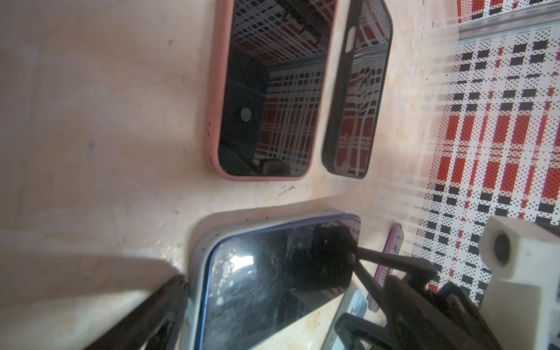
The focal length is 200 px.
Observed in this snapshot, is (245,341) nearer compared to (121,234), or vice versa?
(121,234)

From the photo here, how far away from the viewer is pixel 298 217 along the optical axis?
15.3 centimetres

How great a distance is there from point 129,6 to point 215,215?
0.271 ft

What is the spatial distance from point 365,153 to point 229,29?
0.159 m

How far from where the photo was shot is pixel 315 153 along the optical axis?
15.7 centimetres

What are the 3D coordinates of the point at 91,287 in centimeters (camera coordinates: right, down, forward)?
(-6.8, 3.8, 7.5)

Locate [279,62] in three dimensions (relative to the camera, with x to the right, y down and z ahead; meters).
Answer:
(0.000, -0.054, 0.104)

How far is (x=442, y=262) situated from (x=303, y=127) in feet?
2.324

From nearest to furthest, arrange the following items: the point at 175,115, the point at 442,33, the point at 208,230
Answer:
the point at 175,115 → the point at 208,230 → the point at 442,33

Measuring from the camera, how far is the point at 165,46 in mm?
77

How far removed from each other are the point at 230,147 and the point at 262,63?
4.1 centimetres

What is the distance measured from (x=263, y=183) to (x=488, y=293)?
0.184m

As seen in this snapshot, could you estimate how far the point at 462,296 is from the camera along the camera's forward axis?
17.2 cm

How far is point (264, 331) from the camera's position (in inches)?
5.16

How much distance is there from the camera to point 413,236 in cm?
54.2

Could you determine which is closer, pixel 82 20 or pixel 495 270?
pixel 82 20

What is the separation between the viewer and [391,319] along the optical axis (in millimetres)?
88

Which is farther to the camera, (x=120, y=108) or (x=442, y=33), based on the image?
(x=442, y=33)

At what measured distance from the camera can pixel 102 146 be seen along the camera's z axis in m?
0.070

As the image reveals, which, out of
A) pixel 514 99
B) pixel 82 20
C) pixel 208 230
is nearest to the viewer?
pixel 82 20

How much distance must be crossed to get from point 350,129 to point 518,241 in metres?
0.123

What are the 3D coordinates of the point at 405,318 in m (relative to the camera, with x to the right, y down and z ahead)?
(0.049, 0.052, 0.078)

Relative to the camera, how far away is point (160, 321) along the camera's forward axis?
7.9 cm
